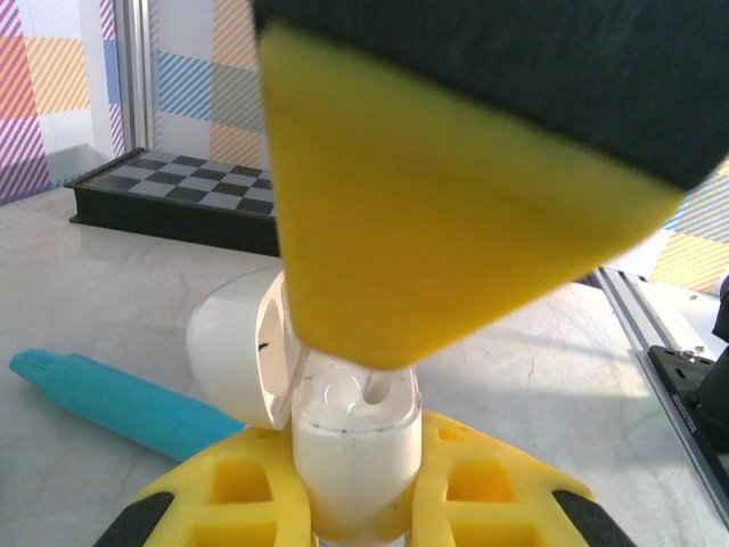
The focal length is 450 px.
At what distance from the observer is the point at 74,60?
59.0 cm

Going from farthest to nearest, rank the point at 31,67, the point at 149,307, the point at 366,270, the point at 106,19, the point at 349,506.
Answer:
1. the point at 106,19
2. the point at 31,67
3. the point at 149,307
4. the point at 349,506
5. the point at 366,270

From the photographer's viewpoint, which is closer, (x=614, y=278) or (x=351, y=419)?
(x=351, y=419)

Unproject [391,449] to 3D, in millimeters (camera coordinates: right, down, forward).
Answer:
(4, 24, 60)

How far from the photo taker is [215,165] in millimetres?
618

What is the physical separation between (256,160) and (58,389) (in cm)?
51.6

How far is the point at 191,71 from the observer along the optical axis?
67.8 centimetres

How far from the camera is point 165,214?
49.0 cm

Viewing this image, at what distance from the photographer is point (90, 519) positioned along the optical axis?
225mm

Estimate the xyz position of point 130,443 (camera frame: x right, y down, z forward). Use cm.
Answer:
(-13.7, 10.1, 26.6)

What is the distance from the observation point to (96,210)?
487 millimetres

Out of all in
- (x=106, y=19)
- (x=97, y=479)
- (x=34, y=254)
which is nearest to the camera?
(x=97, y=479)

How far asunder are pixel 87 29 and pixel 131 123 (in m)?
0.142

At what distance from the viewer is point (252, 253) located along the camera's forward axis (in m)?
0.502

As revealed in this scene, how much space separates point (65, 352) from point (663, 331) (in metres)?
0.600

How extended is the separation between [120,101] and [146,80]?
53 millimetres

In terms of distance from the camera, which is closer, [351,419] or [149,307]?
[351,419]

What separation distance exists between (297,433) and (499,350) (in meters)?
0.389

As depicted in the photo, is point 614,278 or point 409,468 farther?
point 614,278

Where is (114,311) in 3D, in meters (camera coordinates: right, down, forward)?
(-0.204, 0.031, 0.372)

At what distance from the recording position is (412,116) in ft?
0.096

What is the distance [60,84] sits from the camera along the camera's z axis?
1.901 ft
